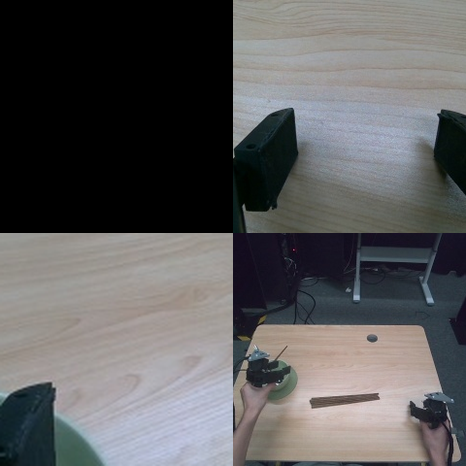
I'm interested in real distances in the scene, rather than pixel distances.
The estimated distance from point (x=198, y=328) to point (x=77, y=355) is 97 mm.
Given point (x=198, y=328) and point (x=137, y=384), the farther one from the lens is point (x=198, y=328).
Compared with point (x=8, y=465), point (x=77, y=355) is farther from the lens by 212 mm.
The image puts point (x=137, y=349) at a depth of 291 mm.
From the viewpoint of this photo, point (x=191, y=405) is 265 mm away.
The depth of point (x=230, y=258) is 378 mm.
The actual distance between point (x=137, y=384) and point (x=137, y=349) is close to 31 mm.
